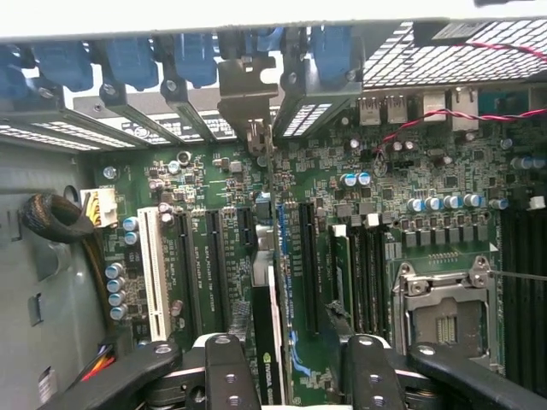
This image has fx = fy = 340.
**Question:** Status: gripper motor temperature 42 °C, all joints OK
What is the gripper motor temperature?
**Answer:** 42 °C

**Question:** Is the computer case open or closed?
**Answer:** Open

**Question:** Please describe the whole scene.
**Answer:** The view looks into a metal computer case holding green circuit boards with slots, capacitors and a metal-framed socket. Blue plastic clips line the top left, and red and black wires run across the upper right. Dark gripper parts are visible along the bottom edge.

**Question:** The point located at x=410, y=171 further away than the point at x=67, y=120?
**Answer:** yes

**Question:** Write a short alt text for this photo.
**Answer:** A gripper reaches into an open computer case with green circuit boards inside.

